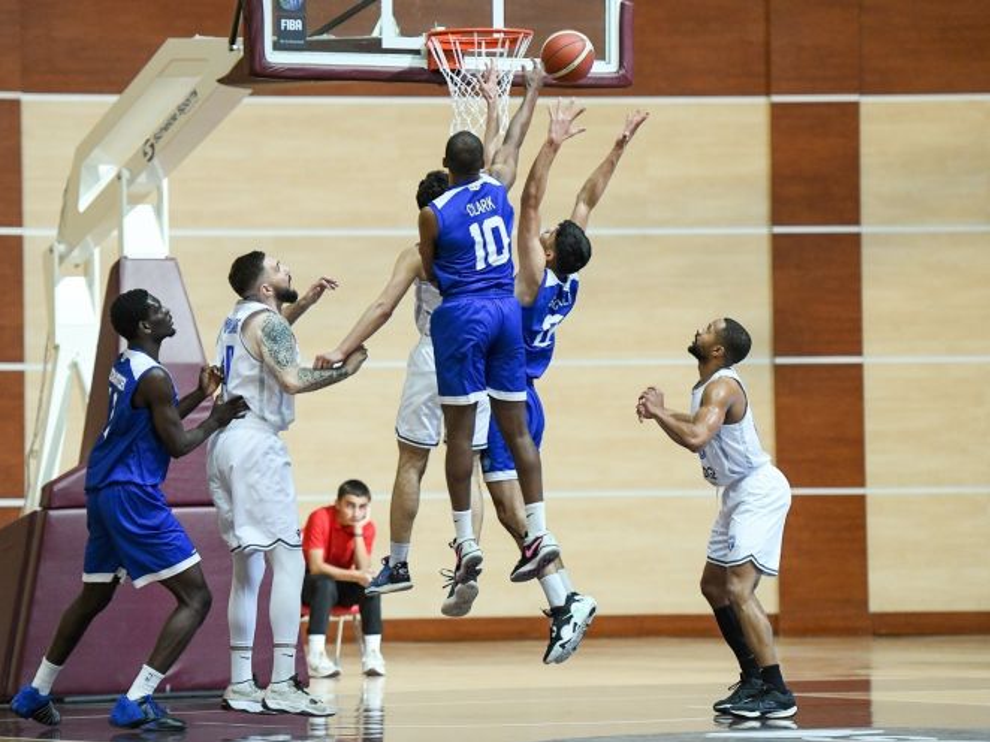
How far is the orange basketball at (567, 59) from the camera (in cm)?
1676.5
